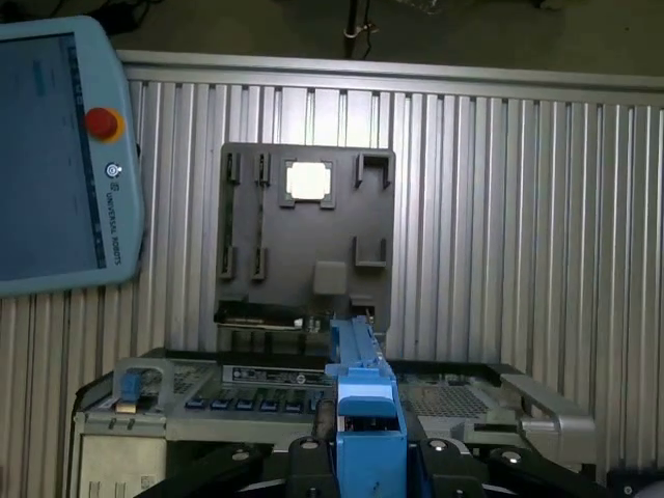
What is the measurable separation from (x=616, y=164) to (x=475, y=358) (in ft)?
0.980

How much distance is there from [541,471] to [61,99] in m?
0.538

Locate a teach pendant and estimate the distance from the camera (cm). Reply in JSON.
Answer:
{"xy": [57, 156], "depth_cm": 44.7}

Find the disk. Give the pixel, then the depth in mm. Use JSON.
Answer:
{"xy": [365, 398], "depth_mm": 113}

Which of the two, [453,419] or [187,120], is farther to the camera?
[187,120]

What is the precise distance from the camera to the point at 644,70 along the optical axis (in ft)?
4.445

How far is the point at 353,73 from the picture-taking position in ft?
1.612

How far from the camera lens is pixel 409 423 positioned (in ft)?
0.374

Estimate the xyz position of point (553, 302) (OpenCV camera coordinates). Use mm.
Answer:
(270, 59, 492)

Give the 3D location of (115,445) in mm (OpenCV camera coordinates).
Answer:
(-169, 150, 316)

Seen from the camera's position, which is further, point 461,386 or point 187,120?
point 187,120

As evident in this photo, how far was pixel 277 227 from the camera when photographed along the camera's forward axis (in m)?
0.477

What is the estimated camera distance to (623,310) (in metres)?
0.495

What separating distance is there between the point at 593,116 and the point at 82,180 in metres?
0.610

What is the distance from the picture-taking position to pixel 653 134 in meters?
0.505

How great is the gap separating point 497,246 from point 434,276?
0.278 feet

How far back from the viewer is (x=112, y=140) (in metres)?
0.440

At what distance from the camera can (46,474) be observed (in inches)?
18.94

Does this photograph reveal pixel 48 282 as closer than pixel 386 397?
No
